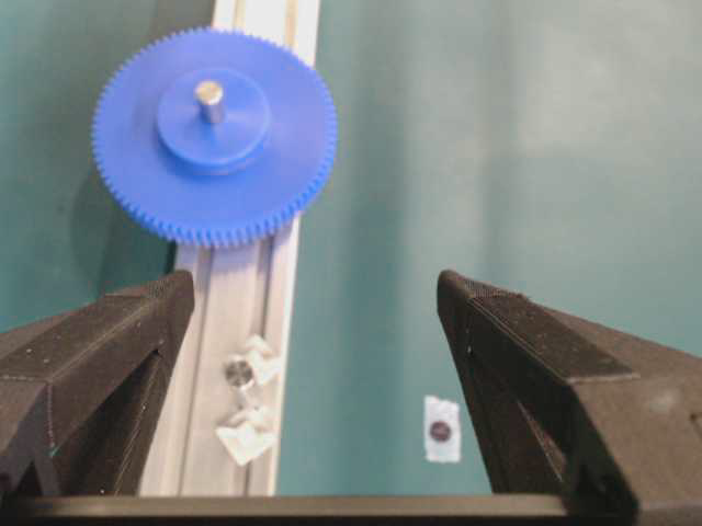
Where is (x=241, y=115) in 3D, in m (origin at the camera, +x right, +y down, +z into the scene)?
(-0.045, -0.067, 0.329)

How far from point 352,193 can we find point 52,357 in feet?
0.972

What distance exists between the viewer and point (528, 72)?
42.9 centimetres

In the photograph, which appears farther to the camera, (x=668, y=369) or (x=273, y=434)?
(x=273, y=434)

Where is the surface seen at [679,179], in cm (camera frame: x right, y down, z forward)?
(19.9, -4.6, 40.5)

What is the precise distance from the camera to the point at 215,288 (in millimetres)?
339

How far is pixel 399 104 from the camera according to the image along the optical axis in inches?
16.39

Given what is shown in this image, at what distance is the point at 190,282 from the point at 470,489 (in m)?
0.227

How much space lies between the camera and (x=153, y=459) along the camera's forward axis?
0.305 m

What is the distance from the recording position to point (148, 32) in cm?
41.8

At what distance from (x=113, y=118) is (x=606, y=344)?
0.927 feet

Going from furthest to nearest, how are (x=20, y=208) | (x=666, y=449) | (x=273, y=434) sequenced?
(x=20, y=208) → (x=273, y=434) → (x=666, y=449)

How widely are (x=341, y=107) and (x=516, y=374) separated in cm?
31.7

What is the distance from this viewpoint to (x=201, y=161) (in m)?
0.320

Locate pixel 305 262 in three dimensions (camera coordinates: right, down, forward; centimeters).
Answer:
(-1.7, 0.2, 37.4)

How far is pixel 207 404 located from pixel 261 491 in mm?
45

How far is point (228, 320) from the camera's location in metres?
0.334

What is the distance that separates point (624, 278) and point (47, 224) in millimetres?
311

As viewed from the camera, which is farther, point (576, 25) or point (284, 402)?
point (576, 25)

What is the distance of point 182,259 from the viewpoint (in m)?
0.343

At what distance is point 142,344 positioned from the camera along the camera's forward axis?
13.0 centimetres

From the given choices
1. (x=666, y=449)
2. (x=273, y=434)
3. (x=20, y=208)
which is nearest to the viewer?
(x=666, y=449)

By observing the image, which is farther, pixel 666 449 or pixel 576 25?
pixel 576 25
